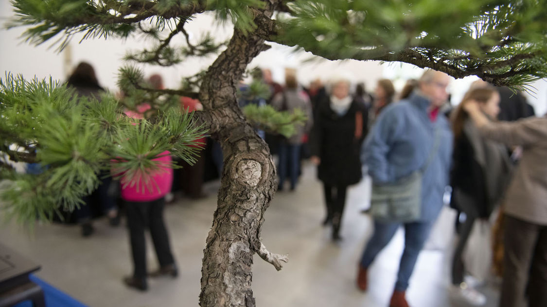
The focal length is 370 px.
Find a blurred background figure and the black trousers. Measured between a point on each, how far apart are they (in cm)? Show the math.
Blurred background figure: pixel (148, 216), depth ≈ 296.4 cm
Black trousers: pixel (463, 235), depth ≈ 302.8 cm
Gap in the image plane ≈ 258.9 cm
Depth gap = 302.8 - 296.4 = 6.4 cm
Total distance = sqrt(gap in the image plane^2 + depth gap^2) = sqrt(258.9^2 + 6.4^2) = 259.0 cm
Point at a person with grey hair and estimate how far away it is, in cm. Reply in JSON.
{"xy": [338, 147], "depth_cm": 370.9}
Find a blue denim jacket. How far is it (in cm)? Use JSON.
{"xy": [410, 150], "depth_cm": 259.1}
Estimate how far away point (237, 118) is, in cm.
147.1
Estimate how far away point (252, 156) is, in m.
1.334
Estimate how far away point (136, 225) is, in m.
2.895
